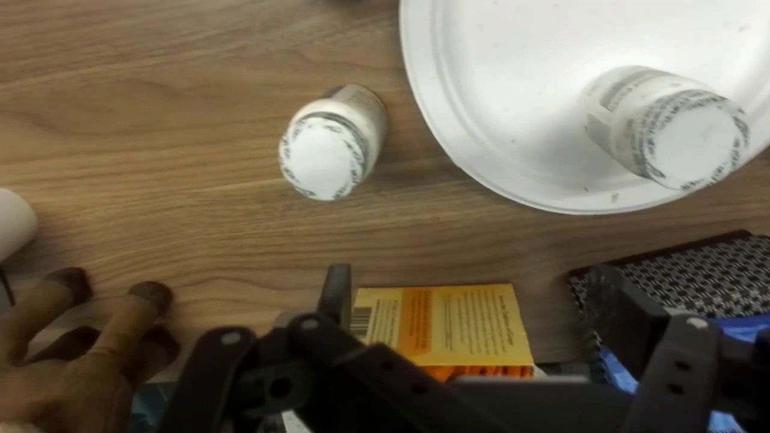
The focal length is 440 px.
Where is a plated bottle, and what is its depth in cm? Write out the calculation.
Position in the image: (656, 127)
Edge pixels: (642, 177), (685, 77)
Apparent size = √((685 - 642)² + (177 - 77)²) = 109 px
Physical size ≈ 4.8 cm
Distance from the camera = focal length × physical size / apparent size = 440 × 4.8 / 109 = 19.4 cm
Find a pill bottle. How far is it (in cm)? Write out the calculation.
Position in the image: (334, 142)
Edge pixels: (302, 108), (368, 174)
Apparent size = √((368 - 302)² + (174 - 108)²) = 93 px
Physical size ≈ 4.5 cm
Distance from the camera = focal length × physical size / apparent size = 440 × 4.5 / 93 = 21.3 cm
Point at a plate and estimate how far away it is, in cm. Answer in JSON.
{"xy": [511, 36], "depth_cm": 24.6}
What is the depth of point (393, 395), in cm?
8.3
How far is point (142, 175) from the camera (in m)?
0.311
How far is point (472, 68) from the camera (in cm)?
25.4
